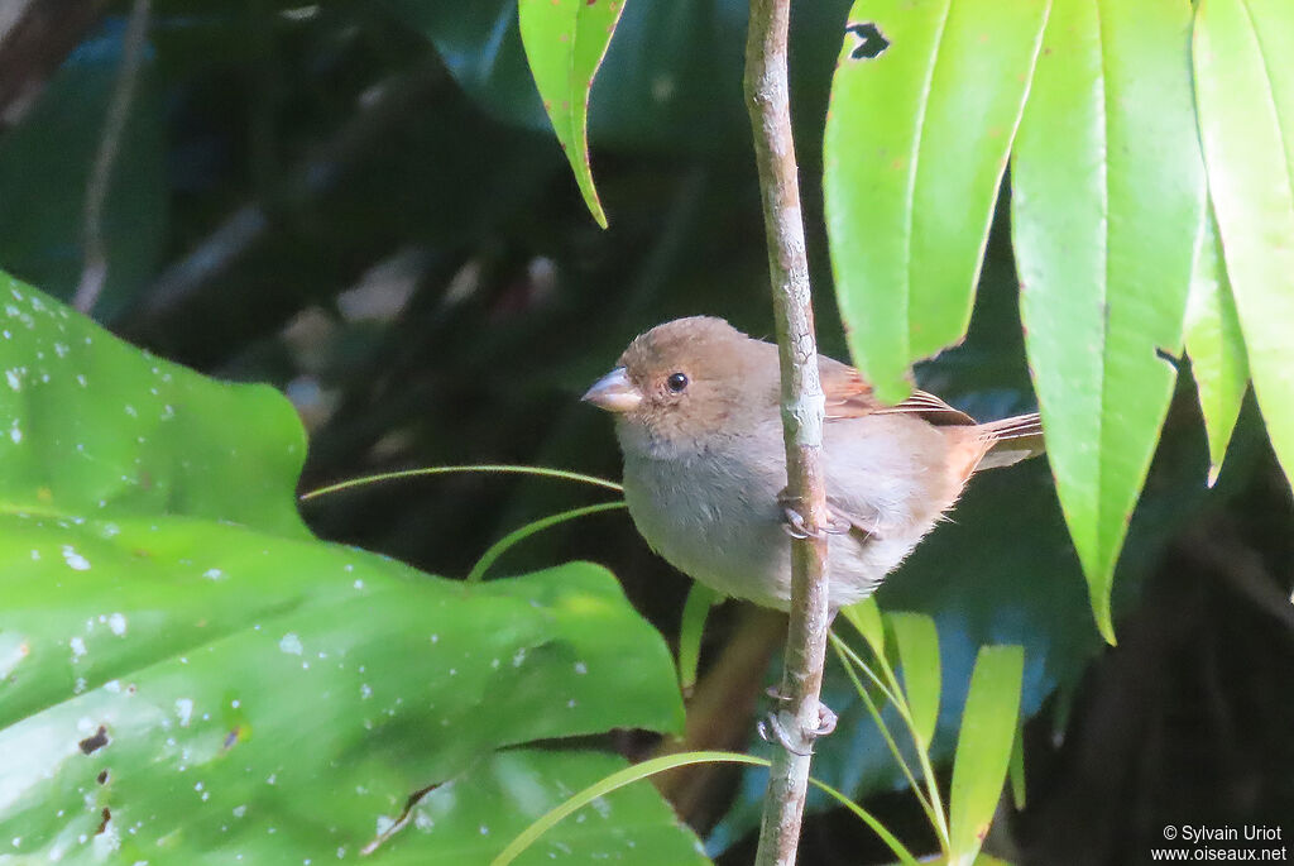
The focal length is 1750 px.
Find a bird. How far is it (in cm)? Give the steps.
Location: (742, 464)
Edge pixels: (583, 397), (1040, 451)
Apparent size = √((1040 - 583)² + (451 - 397)²) = 460 px
Real size ≈ 9.8 cm
Distance = focal length · real size / apparent size = 1750 · 9.8 / 460 = 37.3 cm
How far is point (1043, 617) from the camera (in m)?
0.430
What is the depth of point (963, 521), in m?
0.447
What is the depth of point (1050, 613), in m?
0.430
